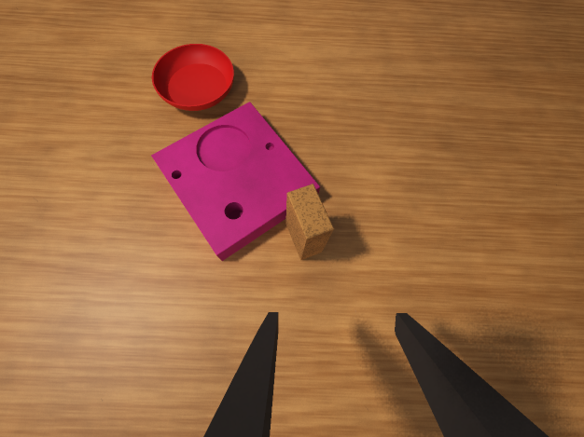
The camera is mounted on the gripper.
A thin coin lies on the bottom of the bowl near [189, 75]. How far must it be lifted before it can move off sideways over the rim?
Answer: 0.017 m.
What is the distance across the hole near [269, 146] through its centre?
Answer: 0.009 m.
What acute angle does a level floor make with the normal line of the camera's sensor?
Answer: 71 deg.
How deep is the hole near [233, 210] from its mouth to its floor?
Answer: 0.020 m.
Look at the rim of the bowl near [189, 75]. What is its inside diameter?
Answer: 0.085 m.
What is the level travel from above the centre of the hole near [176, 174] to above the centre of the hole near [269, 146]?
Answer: 0.093 m.
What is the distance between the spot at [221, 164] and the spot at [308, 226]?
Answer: 0.127 m.
